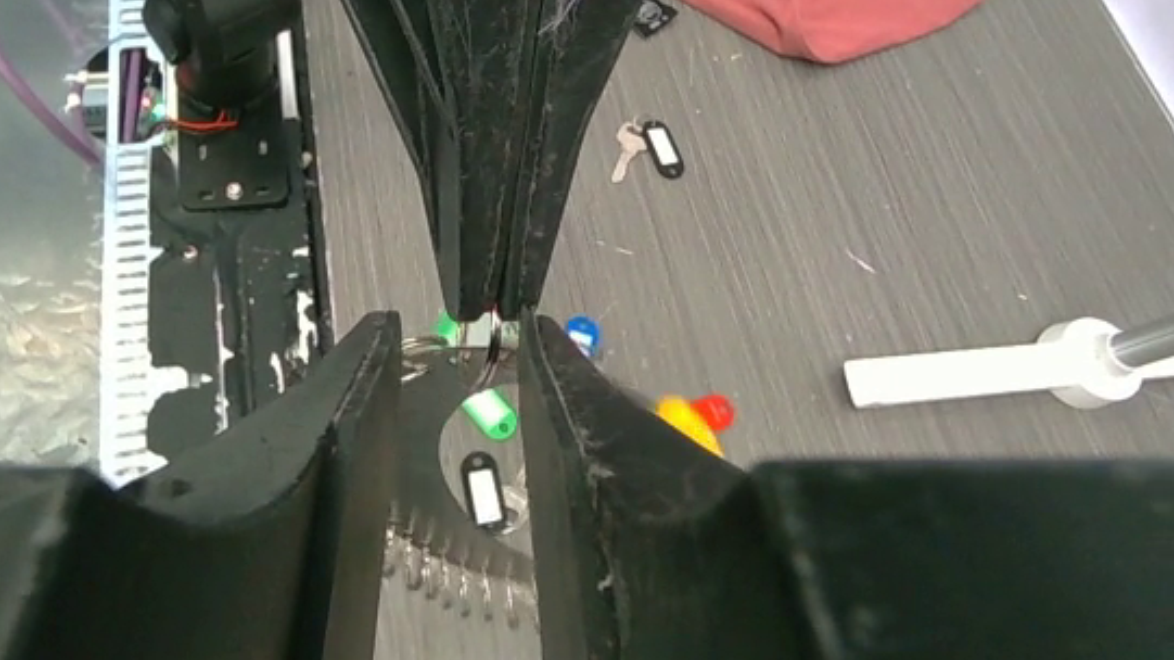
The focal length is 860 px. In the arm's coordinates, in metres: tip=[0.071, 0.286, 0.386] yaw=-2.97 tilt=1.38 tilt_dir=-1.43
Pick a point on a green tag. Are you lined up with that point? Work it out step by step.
Green tag: at (489, 411)
Where the gripper would land if lowered straight down: (457, 328)
Error right in the image ≈ 0.065 m
Error up in the image ≈ 0.094 m (measured parallel to the ground, though from here the point appears below the landing spot)
Image right, in the arm's axes = (cos(yaw), sin(yaw)) = (cos(-2.97), sin(-2.97)) = (-0.985, -0.171)
Image up, in the arm's axes = (-sin(yaw), cos(yaw)) = (0.171, -0.985)
Move = error right * image right + error up * image up = 0.065 * (-0.985, -0.171) + 0.094 * (0.171, -0.985) = (-0.048, -0.104) m
Target = tip + move = (0.071, 0.286) + (-0.048, -0.104) = (0.023, 0.182) m
Length of the move = sqrt((-0.048)^2 + (-0.104)^2) = 0.115 m
Lined up (within 0.02 m)? 0.115 >= 0.02, so no
